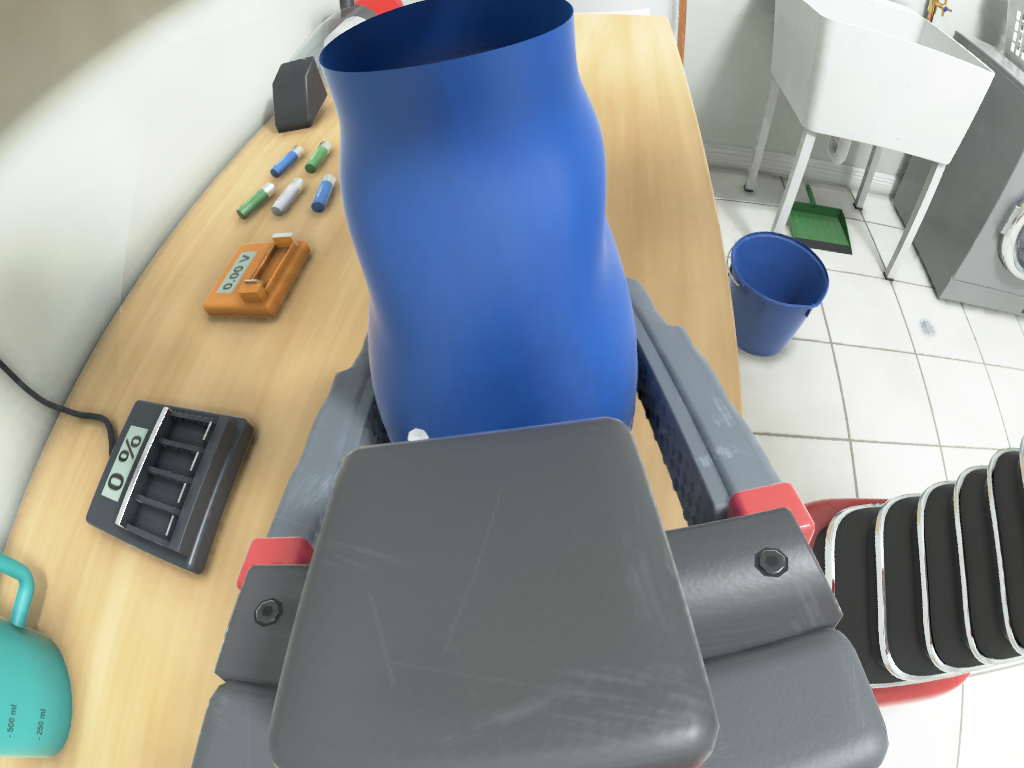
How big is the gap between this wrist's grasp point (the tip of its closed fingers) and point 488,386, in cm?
8.5

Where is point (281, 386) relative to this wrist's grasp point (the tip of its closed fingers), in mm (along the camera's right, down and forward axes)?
(-164, 25, 167)

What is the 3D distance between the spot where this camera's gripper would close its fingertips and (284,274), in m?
0.290

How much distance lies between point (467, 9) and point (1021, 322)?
2.343 metres

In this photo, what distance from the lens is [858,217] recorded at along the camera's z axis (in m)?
1.606

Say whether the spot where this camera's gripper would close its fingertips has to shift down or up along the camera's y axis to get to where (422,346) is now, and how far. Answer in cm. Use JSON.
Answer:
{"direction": "down", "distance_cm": 1.7}

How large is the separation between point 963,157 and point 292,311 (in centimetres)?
198.5

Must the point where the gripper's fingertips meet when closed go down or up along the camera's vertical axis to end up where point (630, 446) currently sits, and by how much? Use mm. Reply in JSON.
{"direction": "down", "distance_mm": 29}

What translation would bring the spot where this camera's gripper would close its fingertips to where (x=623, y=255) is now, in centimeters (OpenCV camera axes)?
(8.5, -7.3, 19.6)

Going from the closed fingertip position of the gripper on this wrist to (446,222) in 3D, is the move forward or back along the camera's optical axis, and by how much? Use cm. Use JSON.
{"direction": "back", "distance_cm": 9.2}

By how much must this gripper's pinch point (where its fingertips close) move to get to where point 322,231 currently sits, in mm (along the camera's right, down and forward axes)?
(-174, -118, 261)

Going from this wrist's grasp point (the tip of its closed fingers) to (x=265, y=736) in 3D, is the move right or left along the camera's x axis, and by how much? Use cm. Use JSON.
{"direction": "left", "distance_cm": 2.7}

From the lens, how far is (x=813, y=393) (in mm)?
1233

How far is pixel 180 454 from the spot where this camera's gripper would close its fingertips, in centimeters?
26.8

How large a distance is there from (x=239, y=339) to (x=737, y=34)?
1837 millimetres

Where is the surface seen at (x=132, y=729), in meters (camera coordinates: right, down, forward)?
(-0.244, 0.223, 0.202)

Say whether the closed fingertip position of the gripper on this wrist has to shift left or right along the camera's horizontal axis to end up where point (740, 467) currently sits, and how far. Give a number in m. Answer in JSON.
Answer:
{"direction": "right", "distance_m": 0.042}

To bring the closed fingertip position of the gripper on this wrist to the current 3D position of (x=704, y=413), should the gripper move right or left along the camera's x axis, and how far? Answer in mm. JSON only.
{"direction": "right", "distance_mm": 40}

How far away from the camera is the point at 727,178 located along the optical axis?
1.783 metres

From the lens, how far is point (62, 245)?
0.340 metres
